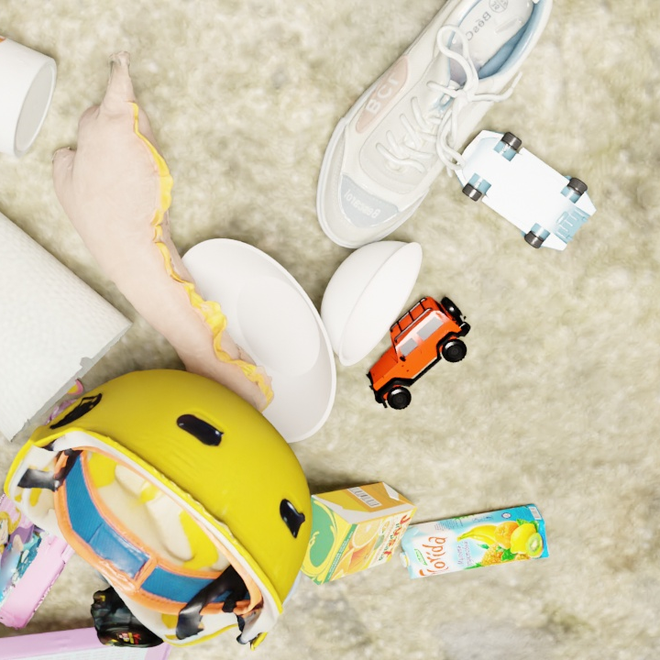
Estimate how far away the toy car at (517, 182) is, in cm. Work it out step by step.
Endpoints: (466, 145), (577, 231)
Physical size ≈ 11.0 cm
Apparent size = √((577 − 466)² + (231 − 145)²) = 140 px
Focal length ≈ 840 px
Depth = focal length × physical size / apparent size = 840 × 11.0 / 140 = 66.0 cm
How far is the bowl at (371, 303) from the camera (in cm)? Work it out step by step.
Endpoints: (419, 244), (340, 362)
Physical size ≈ 11.2 cm
Apparent size = √((419 − 340)² + (362 − 244)²) = 142 px
Depth = focal length × physical size / apparent size = 840 × 11.2 / 142 = 66.3 cm
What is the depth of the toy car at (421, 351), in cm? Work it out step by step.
Endpoints: (371, 388), (461, 312)
Physical size ≈ 9.7 cm
Apparent size = √((461 − 371)² + (388 − 312)²) = 118 px
Depth = focal length × physical size / apparent size = 840 × 9.7 / 118 = 69.1 cm
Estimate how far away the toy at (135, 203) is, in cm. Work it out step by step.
Endpoints: (110, 61), (265, 408)
Physical size ≈ 28.5 cm
Apparent size = √((265 − 110)² + (408 − 61)²) = 380 px
Depth = focal length × physical size / apparent size = 840 × 28.5 / 380 = 63.0 cm
